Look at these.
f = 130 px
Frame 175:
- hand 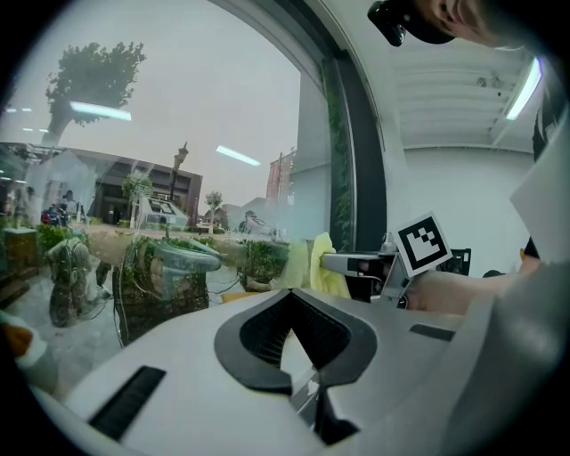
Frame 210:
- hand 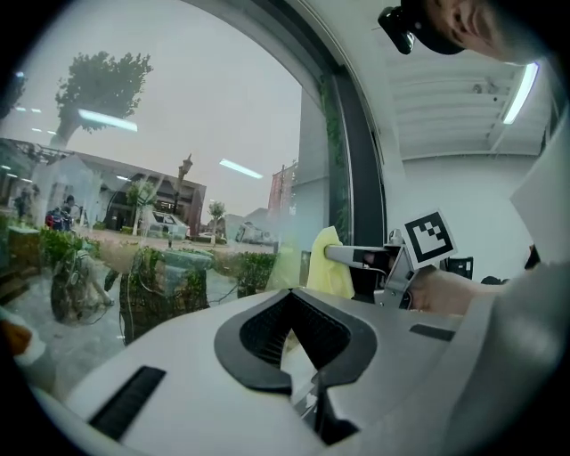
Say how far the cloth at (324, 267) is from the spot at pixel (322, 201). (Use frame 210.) 46.0 cm.
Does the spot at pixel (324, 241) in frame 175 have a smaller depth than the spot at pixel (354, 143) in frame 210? Yes.
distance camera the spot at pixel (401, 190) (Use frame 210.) 114.2 cm.
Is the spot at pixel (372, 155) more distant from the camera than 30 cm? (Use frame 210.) Yes.
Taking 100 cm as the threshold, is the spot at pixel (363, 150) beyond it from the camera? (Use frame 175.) No.
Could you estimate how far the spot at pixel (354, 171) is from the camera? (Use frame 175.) 52.1 cm.
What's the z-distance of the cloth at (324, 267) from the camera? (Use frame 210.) 22.3 cm.
